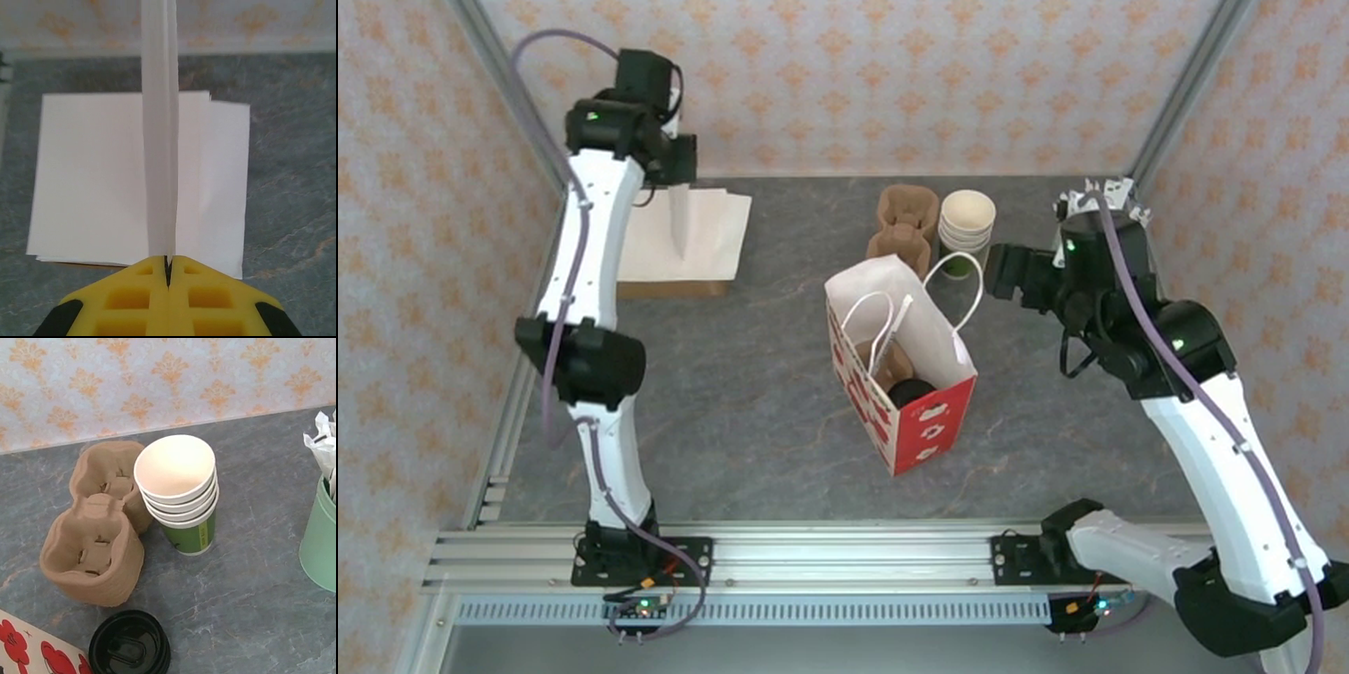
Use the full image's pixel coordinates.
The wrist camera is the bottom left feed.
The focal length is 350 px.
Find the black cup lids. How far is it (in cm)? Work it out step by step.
Pixel: (130, 651)
Endpoints: (94, 671), (165, 635)
Apparent span = sqrt((165 - 94)^2 + (671 - 635)^2) = 80 px
Real span ≈ 8.9 cm
Distance = focal length * real span / apparent span = 350 * 8.9 / 80 = 38.9 cm
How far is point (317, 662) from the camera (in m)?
0.40
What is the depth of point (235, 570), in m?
0.48
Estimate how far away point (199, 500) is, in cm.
37.3
